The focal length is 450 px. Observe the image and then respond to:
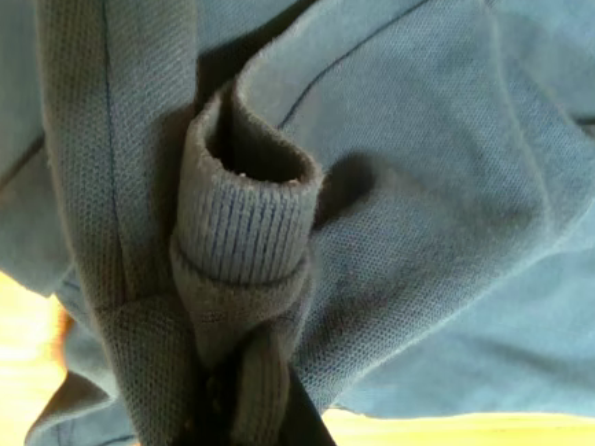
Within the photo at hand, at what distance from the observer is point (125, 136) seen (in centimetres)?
10.2

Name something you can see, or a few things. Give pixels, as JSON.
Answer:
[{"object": "ribbed cuff", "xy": [245, 225]}]

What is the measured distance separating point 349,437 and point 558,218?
0.212m

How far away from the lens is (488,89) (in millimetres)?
218

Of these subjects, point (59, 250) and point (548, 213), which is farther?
point (548, 213)

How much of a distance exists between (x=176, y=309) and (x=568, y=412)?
14.19 inches

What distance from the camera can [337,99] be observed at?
20.3 cm

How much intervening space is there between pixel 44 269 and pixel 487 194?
216 millimetres

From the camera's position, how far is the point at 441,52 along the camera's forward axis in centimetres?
20.6

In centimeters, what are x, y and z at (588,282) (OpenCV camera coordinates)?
(19.0, 3.9, 30.8)

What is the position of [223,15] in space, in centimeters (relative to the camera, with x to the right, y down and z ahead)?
(-2.9, -8.1, 17.2)

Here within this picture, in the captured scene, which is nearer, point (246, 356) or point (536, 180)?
point (246, 356)

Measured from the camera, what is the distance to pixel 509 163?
0.760 ft

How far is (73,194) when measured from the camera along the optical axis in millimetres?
101

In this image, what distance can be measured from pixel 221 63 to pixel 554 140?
17.5 centimetres

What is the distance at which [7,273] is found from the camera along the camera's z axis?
19.6 cm

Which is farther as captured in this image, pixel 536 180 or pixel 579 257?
pixel 579 257

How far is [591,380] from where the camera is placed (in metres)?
0.346
